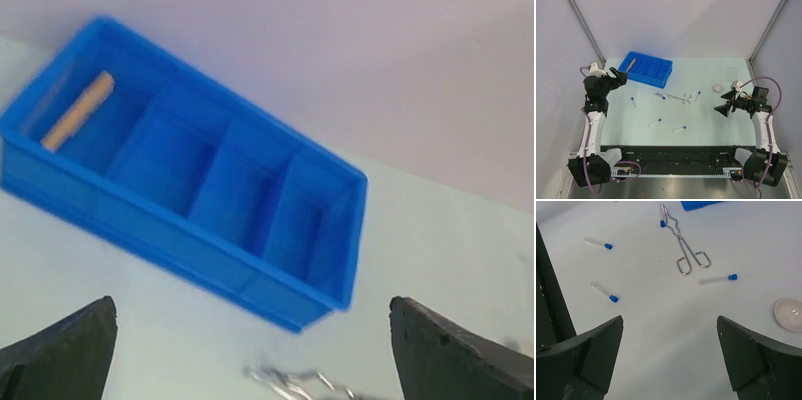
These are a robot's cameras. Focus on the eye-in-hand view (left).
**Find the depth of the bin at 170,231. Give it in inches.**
16.5 inches

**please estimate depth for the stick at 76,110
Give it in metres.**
0.475 metres

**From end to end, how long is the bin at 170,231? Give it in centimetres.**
34.7 centimetres

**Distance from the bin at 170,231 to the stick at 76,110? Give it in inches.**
6.9 inches

